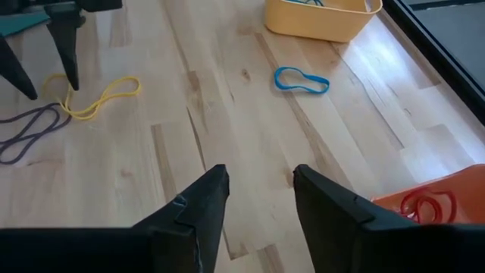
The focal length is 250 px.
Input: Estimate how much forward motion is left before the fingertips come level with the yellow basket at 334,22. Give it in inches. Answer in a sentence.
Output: Measured along the approach axis, the fingertips are short of the yellow basket at 334,22 by 10.2 in.
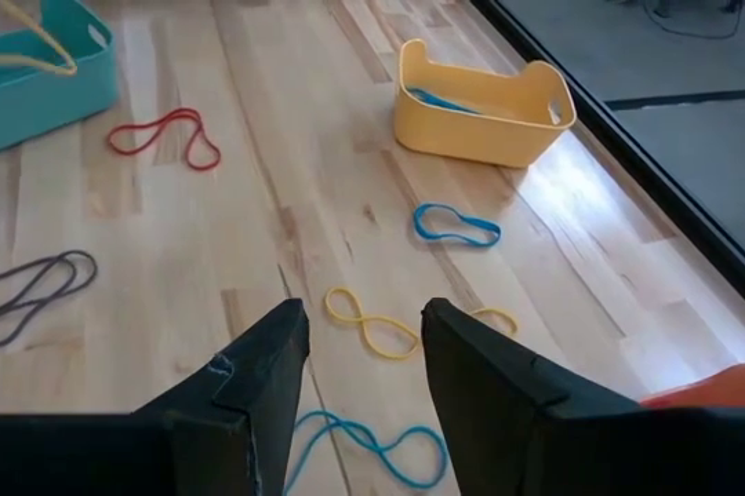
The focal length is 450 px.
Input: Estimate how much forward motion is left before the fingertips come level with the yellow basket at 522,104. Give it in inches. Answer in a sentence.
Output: Measured along the approach axis, the fingertips are short of the yellow basket at 522,104 by 14.7 in.
